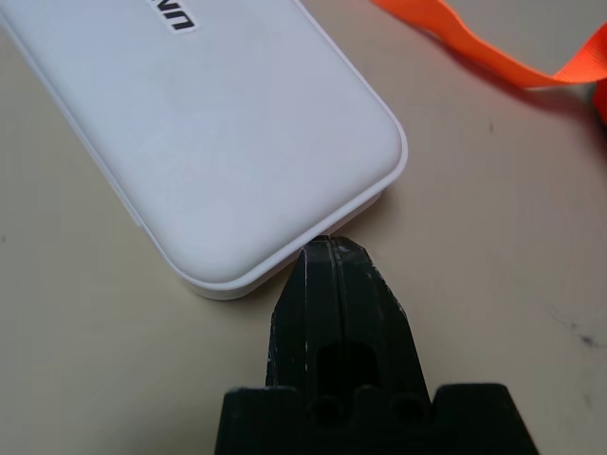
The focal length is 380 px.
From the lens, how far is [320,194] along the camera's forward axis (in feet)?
0.37

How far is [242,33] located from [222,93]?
27 mm

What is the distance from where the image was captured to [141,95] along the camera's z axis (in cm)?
11.3

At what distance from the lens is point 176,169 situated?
107 mm

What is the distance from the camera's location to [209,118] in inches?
4.47

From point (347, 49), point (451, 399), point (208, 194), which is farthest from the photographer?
point (347, 49)

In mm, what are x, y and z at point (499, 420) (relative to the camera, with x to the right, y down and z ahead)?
(31, 30, 58)

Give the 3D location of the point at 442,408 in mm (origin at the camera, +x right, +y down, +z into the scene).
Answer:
(24, 30, 61)

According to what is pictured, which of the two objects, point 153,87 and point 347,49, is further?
point 347,49

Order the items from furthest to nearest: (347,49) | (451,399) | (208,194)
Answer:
(347,49)
(208,194)
(451,399)

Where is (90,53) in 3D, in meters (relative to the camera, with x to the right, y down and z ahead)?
(-0.065, -0.054, 0.115)

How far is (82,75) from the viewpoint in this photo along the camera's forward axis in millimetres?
113

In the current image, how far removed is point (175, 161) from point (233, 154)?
0.055 ft

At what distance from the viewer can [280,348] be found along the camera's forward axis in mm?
81

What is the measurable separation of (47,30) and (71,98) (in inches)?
0.99

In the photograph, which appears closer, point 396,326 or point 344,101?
point 396,326

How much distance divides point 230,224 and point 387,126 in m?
0.06

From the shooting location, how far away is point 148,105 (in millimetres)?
112

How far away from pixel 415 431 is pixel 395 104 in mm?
153

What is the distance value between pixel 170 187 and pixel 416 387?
8.0 cm

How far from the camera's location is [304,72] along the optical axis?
0.416ft

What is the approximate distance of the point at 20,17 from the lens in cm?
11.6

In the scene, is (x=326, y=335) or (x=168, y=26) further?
(x=168, y=26)
